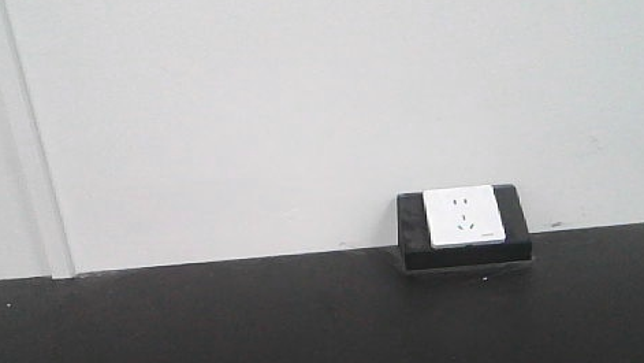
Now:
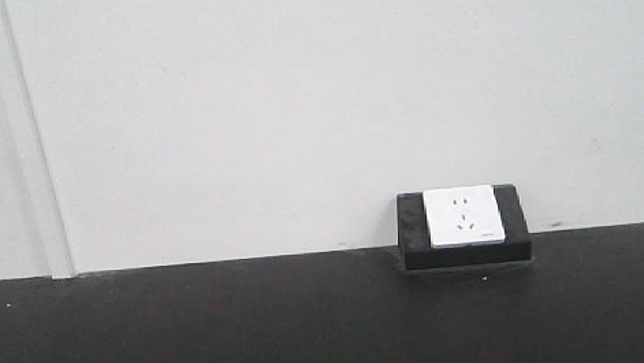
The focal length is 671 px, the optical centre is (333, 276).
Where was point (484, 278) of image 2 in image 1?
[484, 279]
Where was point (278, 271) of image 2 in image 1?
[278, 272]
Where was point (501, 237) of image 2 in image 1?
[501, 237]
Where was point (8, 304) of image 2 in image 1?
[8, 304]
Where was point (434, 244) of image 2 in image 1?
[434, 244]
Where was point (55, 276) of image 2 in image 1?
[55, 276]
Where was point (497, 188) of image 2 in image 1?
[497, 188]
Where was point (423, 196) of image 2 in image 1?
[423, 196]
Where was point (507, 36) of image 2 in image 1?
[508, 36]
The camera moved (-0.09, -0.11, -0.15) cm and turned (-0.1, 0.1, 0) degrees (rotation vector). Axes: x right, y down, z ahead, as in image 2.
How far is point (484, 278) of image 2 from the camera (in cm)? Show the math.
Same point in image 1: (484, 279)
Lens distortion: small
Without the rotation = (484, 279) rotated by (0.1, -0.1, 0) degrees = (483, 278)
Parallax in x = 483 - 484 = -1 px, too small to triangulate
Depth by eye: about 73.9 cm
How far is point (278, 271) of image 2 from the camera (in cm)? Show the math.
Same point in image 1: (278, 272)
Lens distortion: small
Without the rotation = (278, 272) rotated by (0.1, -0.1, 0) degrees = (277, 271)
Parallax in x = 277 - 278 = -1 px, too small to triangulate
Depth by eye: about 80.9 cm
